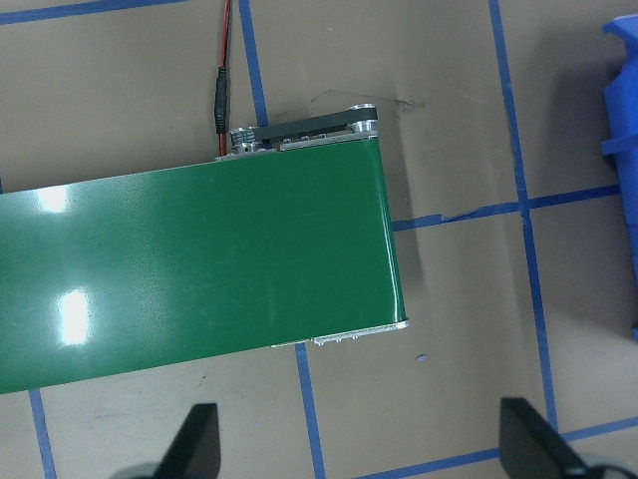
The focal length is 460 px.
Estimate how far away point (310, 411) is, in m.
0.44
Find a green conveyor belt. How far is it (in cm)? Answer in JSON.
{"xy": [190, 270], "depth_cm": 36.1}
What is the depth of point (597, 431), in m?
0.47
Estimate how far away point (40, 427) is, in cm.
41.9
